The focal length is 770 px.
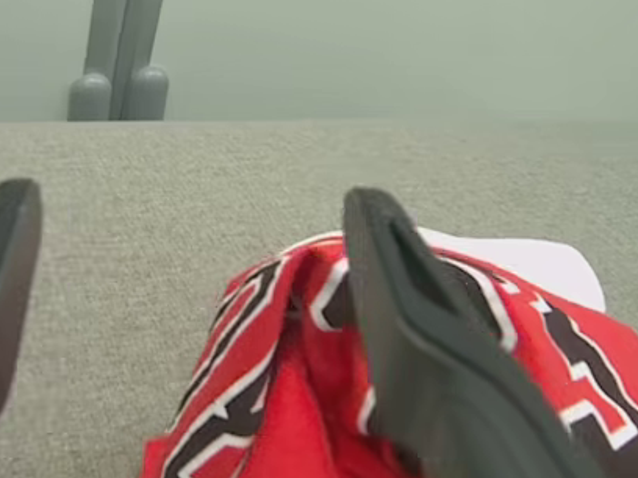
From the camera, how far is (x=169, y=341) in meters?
0.272

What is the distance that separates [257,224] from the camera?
1.126ft

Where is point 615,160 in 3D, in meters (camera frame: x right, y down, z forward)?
(0.185, -0.052, 0.529)

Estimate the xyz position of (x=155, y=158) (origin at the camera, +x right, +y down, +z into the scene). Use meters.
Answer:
(-0.078, -0.039, 0.362)

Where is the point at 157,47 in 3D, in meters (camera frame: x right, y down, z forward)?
(-0.147, -0.177, 0.684)

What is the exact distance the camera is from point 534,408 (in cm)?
8.1

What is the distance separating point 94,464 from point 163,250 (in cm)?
10.4

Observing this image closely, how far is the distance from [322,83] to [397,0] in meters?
0.108

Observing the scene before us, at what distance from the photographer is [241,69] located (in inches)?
29.10

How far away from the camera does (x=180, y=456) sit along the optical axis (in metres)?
0.162

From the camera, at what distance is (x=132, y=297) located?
0.922 feet

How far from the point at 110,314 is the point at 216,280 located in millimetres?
49

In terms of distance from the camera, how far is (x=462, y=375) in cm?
8.5

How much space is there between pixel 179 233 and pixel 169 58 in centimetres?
41.9

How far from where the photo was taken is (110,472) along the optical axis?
0.225 m

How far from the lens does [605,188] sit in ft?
1.596

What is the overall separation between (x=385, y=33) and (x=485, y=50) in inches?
5.29
